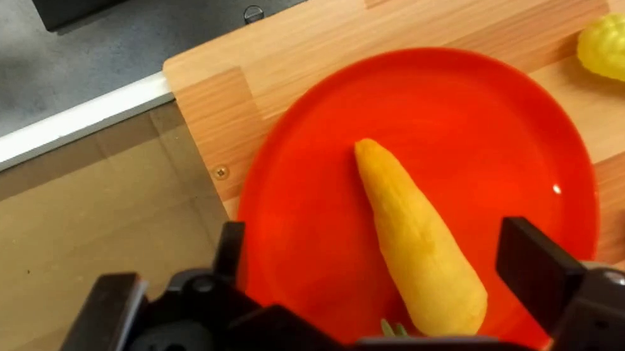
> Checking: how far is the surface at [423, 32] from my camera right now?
Around 24.9 cm.
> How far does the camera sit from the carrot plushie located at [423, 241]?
It's about 21.1 cm away.
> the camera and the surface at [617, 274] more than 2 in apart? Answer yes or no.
Yes.
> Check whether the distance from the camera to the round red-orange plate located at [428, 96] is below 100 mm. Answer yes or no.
No.
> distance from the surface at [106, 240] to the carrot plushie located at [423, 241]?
Around 24.1 cm.
